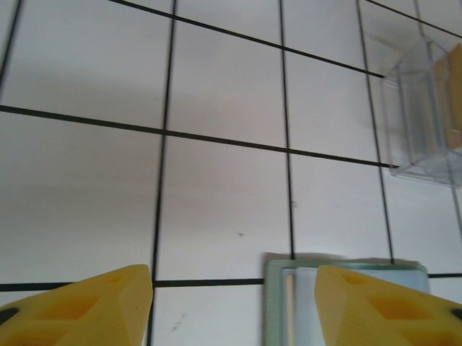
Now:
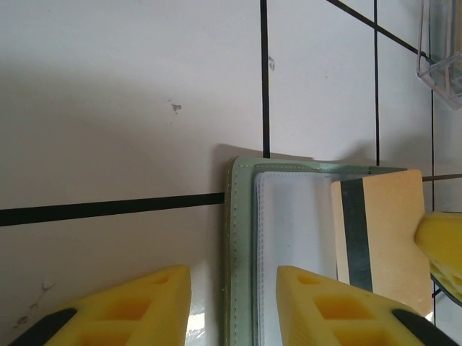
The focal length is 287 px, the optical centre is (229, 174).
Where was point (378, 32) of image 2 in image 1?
[382, 167]
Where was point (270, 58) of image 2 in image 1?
[293, 202]
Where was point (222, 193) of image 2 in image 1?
[265, 279]
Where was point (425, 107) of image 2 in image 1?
[447, 212]
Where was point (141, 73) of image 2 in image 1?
[225, 221]
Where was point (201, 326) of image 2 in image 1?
out of view
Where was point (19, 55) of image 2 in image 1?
[181, 220]
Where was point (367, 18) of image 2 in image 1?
[371, 160]
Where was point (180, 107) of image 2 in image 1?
[242, 234]
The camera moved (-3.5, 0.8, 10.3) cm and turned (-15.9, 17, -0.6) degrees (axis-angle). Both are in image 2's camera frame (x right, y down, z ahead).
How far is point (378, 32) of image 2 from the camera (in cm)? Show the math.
Match in image 1: (382, 167)
Lens distortion: small
With the camera's turn undone = (382, 167) rotated by (15.9, -17, 0.6) degrees = (289, 90)
Disparity in x = 289 - 378 = -89 px
Pixels from centre = 289 - 229 = 60 px
Depth = (focal length * move right - pixels from centre * move ahead) / disparity = (287 * (-3.5) - 60 * 10.3) / (-89) = (-1004.5 - 618) / (-89) = -1622.5 / (-89) = 18.2 cm
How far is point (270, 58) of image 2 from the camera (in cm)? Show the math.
Match in image 1: (293, 202)
Lens distortion: small
With the camera's turn undone = (293, 202) rotated by (15.9, -17, 0.6) degrees = (207, 122)
Disparity in y = 122 - 58 = 64 px
Pixels from centre = 122 - 174 = -52 px
Depth = (focal length * move down - pixels from centre * move ahead) / disparity = (287 * 0.8 - (-52) * 10.3) / 64 = (229.6 - (-535.6)) / 64 = 765.2 / 64 = 12.0 cm
